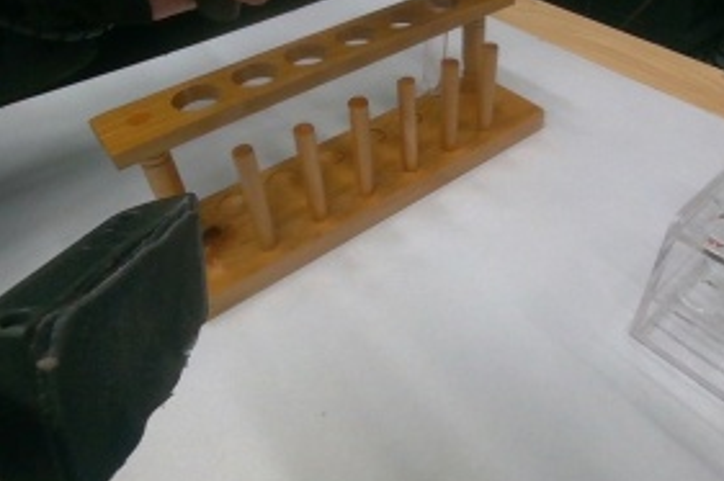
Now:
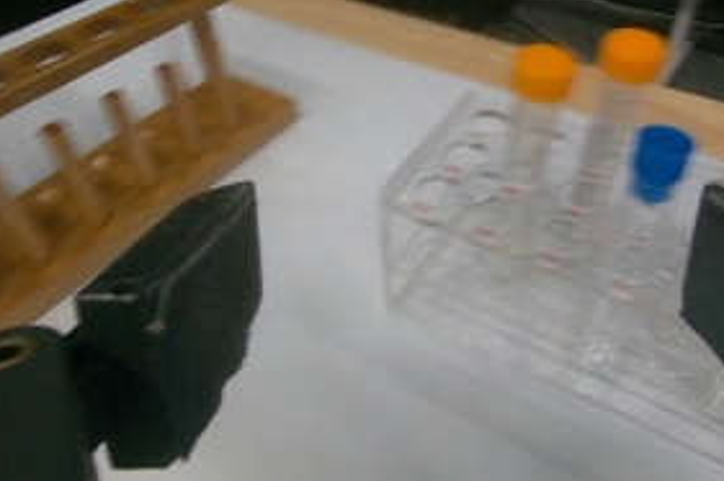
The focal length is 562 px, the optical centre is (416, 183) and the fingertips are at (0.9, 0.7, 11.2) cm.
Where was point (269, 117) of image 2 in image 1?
[519, 122]
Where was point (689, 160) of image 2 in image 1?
out of view
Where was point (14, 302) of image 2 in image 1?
[295, 245]
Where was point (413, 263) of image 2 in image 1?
[673, 295]
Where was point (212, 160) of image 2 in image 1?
[463, 155]
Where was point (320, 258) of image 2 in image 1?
[562, 267]
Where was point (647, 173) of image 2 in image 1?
out of view
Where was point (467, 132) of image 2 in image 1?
out of view
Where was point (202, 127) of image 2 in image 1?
[460, 121]
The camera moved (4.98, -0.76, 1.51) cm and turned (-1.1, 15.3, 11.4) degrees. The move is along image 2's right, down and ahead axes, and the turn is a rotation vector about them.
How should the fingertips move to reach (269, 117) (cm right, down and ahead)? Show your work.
In image 1: (519, 122)
Lens distortion: small
With the camera's turn undone = (519, 122) rotated by (1.1, -15.3, -11.4) degrees = (354, 108)
Disparity in x = 354 - 269 = 85 px
Pixels from centre = 354 - 416 = -62 px
Depth = (focal length * move right - pixels from centre * move ahead) / disparity = (562 * 4.98 - (-62) * 1.51) / 85 = (2798.76 - (-93.62)) / 85 = 2892.38 / 85 = 34.0 cm
Right of the camera = (x - centre x) * depth / focal length = (269 - 416) * 34.0 / 562 = -8.9 cm
Down from the camera = (y - centre y) * depth / focal length = (117 - 183) * 34.0 / 562 = -4.0 cm
Offset = (right, down, depth) - fingertips = (-8.9, -4.0, 34.0) - (0.9, 0.7, 11.2) = (-9.8, -4.7, 22.8) cm
Between the fingers? no
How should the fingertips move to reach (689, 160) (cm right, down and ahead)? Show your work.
In image 1: out of view, so can't triangulate
Estimated depth: about 15.6 cm
Right of the camera = (x - centre x) * depth / focal length = (689 - 416) * 15.6 / 562 = 7.6 cm
Down from the camera = (y - centre y) * depth / focal length = (160 - 183) * 15.6 / 562 = -0.6 cm
Offset = (right, down, depth) - fingertips = (7.6, -0.6, 15.6) - (0.9, 0.7, 11.2) = (6.7, -1.3, 4.4) cm
Between the fingers? no
